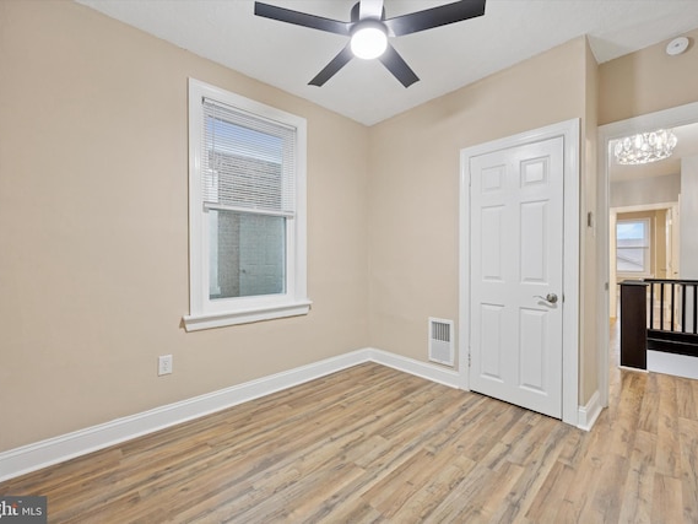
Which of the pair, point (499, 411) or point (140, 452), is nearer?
point (140, 452)

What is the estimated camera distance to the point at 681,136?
416cm

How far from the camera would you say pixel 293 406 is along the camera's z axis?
8.73 ft

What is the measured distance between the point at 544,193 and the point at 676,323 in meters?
5.22

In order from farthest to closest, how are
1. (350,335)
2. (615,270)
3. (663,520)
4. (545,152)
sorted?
(615,270) → (350,335) → (545,152) → (663,520)

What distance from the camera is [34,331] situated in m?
1.89

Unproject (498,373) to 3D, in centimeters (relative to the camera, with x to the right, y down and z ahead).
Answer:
(130, 97, 274)

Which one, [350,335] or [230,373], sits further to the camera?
[350,335]

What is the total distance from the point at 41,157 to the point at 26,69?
0.50 metres

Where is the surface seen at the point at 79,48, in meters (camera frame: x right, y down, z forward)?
(-1.69, -1.34, 2.02)

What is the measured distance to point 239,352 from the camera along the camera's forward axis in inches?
108

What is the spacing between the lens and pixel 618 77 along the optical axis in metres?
2.48

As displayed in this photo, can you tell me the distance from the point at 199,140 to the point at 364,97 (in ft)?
5.40

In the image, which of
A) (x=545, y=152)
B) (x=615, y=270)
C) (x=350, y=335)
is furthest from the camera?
(x=615, y=270)

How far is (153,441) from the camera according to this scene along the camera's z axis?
216 centimetres

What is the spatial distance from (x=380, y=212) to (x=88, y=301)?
2.78 metres

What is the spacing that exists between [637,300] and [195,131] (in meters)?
4.90

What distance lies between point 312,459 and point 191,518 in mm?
683

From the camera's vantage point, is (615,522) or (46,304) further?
(46,304)

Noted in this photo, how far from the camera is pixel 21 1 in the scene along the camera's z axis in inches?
72.3

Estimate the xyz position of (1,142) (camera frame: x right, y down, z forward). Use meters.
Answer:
(-1.92, -0.66, 1.79)

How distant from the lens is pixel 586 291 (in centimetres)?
235

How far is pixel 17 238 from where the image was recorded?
1.84 m
